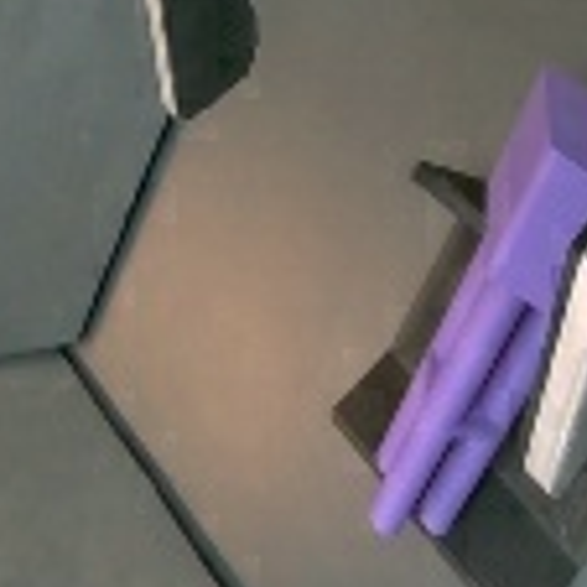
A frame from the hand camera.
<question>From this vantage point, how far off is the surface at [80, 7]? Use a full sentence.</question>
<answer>As far as I can tell, the surface at [80, 7] is 451mm from the camera.</answer>
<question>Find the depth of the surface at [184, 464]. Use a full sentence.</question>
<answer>The surface at [184, 464] sits 482mm from the camera.</answer>
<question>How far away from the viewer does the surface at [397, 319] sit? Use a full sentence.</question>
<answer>The surface at [397, 319] sits 406mm from the camera.</answer>
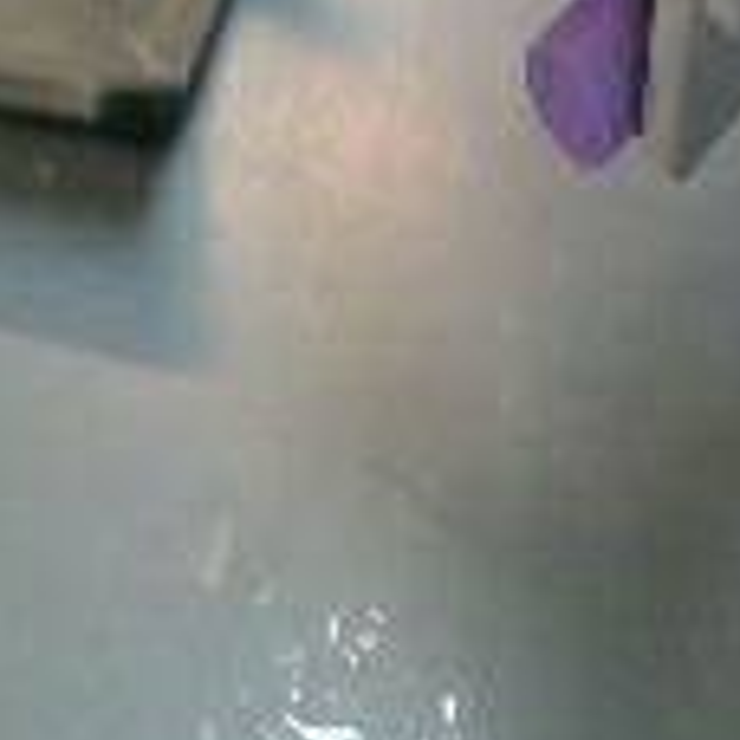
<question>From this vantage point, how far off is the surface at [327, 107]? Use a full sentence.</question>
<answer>As far as I can tell, the surface at [327, 107] is 267mm from the camera.</answer>
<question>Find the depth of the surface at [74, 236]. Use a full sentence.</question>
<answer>The surface at [74, 236] sits 266mm from the camera.</answer>
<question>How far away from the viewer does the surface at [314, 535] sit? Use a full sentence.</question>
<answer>The surface at [314, 535] sits 226mm from the camera.</answer>
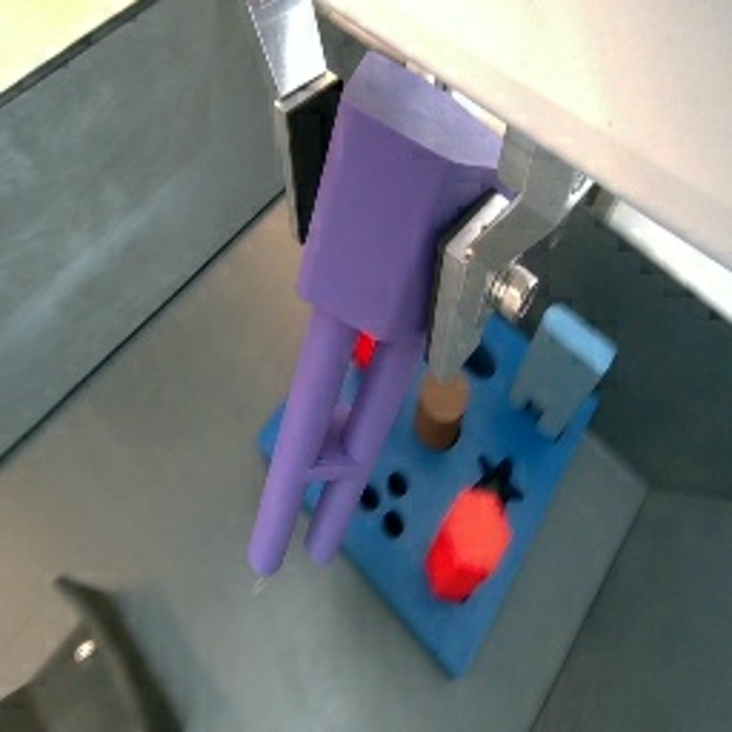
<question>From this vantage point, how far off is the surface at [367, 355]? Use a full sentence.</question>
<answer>As far as I can tell, the surface at [367, 355] is 415mm from the camera.</answer>
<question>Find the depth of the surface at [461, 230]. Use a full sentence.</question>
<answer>The surface at [461, 230] sits 114mm from the camera.</answer>
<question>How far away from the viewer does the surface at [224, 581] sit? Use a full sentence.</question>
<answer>The surface at [224, 581] sits 414mm from the camera.</answer>
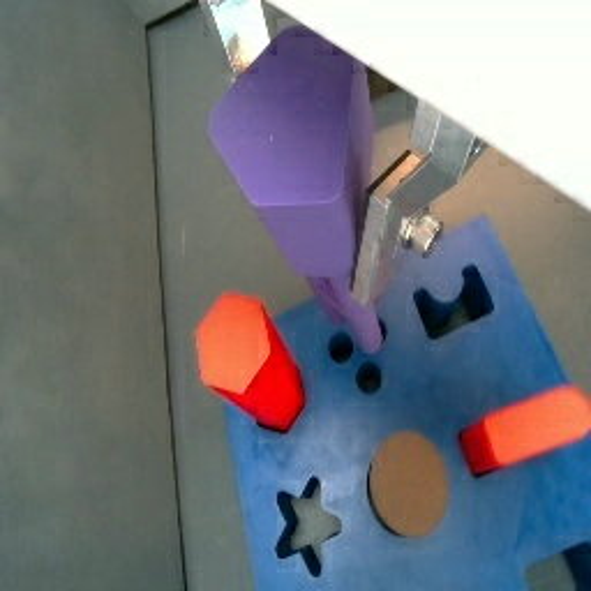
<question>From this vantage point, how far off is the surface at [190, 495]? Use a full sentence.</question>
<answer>As far as I can tell, the surface at [190, 495] is 314mm from the camera.</answer>
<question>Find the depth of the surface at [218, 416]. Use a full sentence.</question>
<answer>The surface at [218, 416] sits 329mm from the camera.</answer>
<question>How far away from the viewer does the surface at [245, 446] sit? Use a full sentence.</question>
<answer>The surface at [245, 446] sits 267mm from the camera.</answer>
